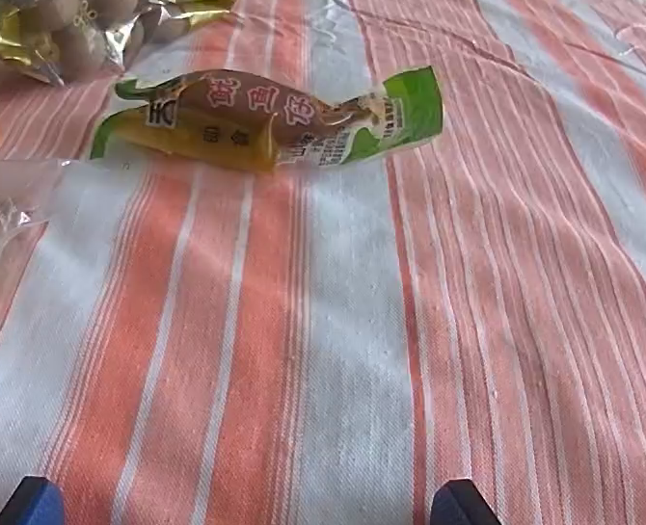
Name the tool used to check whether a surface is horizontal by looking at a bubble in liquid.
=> A spirit level
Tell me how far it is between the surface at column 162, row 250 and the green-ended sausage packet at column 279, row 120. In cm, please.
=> about 5.6 centimeters
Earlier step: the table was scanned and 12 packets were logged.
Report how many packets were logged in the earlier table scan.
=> 12 packets were logged in the earlier scan.
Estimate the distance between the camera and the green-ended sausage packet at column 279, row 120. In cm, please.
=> about 18.1 centimeters
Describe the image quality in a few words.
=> Well lit but slightly soft
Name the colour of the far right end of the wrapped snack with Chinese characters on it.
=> The right end of the wrapper is green.
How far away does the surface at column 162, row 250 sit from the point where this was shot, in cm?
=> about 15.7 centimeters
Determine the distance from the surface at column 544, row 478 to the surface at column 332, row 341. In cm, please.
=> about 5.9 centimeters
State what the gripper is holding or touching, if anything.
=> The gripper isn't holding anything; its two tips are apart with only striped cloth visible between them.
